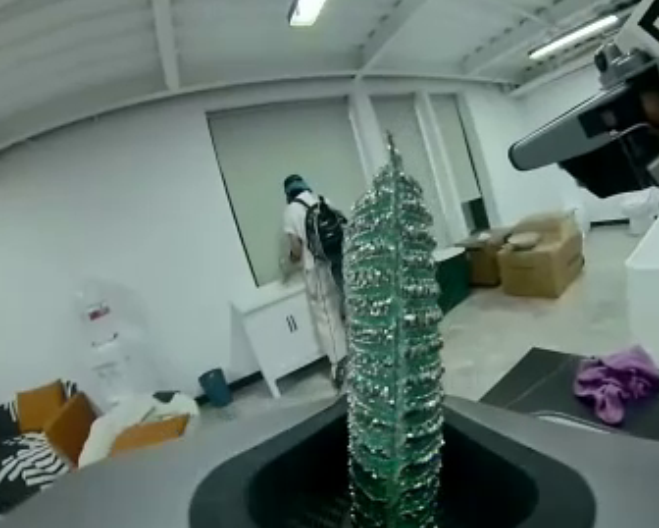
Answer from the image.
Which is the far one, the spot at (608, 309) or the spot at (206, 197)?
The spot at (206, 197)
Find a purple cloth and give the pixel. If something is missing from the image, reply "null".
(616, 381)
